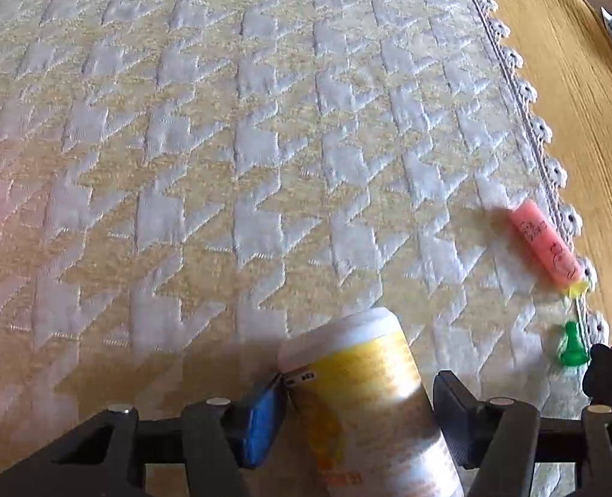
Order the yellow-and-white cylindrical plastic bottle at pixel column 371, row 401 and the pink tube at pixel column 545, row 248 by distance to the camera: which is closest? The yellow-and-white cylindrical plastic bottle
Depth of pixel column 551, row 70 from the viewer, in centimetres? About 30.9 centimetres
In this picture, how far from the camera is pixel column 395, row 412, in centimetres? About 12.1 centimetres
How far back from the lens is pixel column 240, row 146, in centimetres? About 21.1 centimetres
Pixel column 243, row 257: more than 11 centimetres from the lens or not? Yes
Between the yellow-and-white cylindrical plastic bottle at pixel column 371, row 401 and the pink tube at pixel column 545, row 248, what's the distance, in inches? About 6.0 inches
